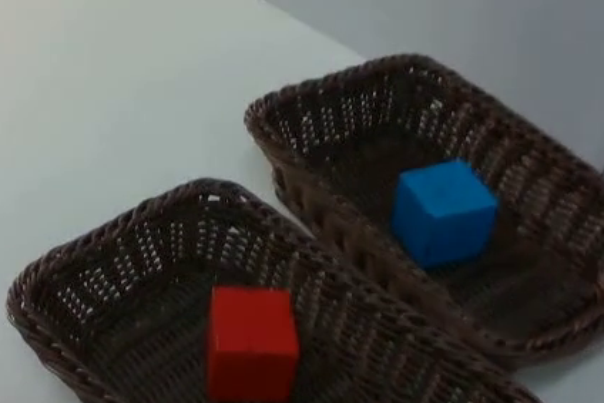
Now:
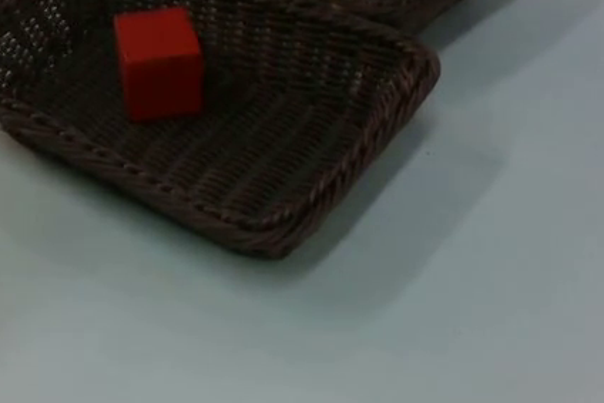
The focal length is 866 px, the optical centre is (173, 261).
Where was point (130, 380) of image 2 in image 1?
out of view
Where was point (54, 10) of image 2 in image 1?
[151, 248]
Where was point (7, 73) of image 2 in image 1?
[89, 310]
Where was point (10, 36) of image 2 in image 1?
[100, 272]
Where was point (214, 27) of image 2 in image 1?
[314, 307]
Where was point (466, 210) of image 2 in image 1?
out of view
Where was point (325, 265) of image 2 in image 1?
out of view
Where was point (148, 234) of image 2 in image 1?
out of view
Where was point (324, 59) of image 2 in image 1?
[428, 382]
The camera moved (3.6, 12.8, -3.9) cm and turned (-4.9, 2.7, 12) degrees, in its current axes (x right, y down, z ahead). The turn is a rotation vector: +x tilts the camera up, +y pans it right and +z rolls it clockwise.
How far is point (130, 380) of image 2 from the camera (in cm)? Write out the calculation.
Same point in image 1: out of view, so can't triangulate
Depth ≈ 45.8 cm
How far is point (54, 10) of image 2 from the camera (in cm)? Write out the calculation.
Same point in image 1: (151, 248)
Lens distortion: small
Without the rotation = (151, 248) rotated by (4.9, -2.7, -12) degrees = (100, 183)
Parallax in y = 183 - 10 = 173 px
Pixels from centre = 183 - 261 = -78 px
Depth = (focal length × move down - pixels from centre × move ahead) / parallax = (866 × 12.8 - (-78) × (-3.9)) / 173 = (11084.8 - 304.2) / 173 = 10780.6 / 173 = 62.3 cm
